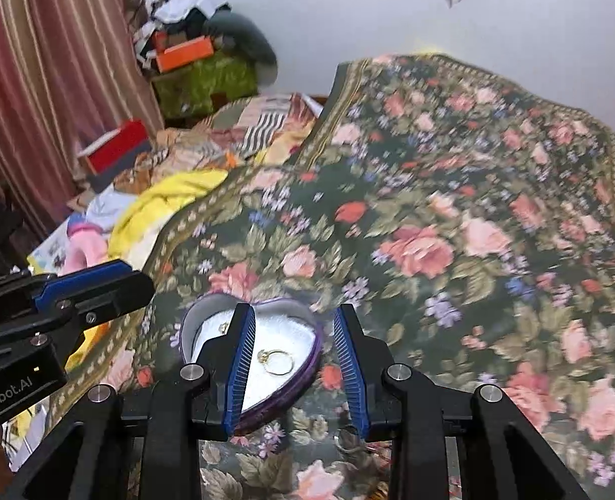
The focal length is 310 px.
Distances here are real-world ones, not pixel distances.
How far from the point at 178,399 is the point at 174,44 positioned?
162.7 centimetres

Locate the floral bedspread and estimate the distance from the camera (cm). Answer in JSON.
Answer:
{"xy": [475, 227], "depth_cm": 26.7}

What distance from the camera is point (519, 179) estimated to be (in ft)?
1.228

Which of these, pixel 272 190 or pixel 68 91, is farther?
pixel 68 91

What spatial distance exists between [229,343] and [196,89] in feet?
5.126

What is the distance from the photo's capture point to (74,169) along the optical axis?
4.223 ft

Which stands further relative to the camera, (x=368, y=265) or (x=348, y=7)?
(x=348, y=7)

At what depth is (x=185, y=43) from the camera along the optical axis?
1135mm

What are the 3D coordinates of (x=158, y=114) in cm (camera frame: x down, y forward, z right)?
(-78.1, 151.6, -85.3)

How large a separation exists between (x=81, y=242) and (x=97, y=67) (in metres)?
1.335

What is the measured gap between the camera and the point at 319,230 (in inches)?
11.67

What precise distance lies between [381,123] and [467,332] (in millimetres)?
451

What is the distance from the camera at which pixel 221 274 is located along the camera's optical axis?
274 millimetres

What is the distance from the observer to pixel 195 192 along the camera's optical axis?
0.476 meters

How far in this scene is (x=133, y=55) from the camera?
127.9 centimetres

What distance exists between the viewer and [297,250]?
0.290 metres

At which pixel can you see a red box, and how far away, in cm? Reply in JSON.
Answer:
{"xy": [117, 152], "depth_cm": 95.0}

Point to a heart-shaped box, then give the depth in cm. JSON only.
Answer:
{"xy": [199, 317], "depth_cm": 22.4}

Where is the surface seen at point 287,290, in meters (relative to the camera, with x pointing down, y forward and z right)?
(0.034, 0.261, -0.017)

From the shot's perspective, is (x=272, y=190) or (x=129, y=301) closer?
(x=129, y=301)
